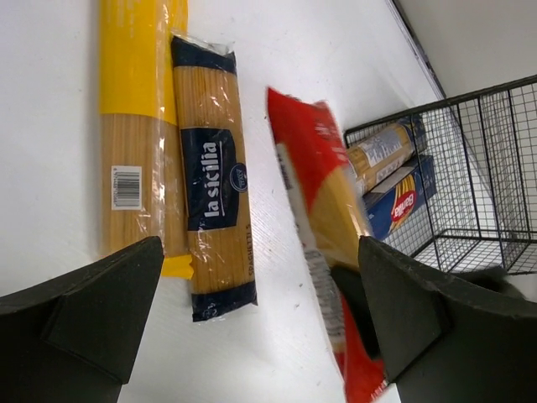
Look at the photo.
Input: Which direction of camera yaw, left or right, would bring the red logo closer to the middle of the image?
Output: right
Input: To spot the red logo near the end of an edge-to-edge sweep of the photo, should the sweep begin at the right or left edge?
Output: left
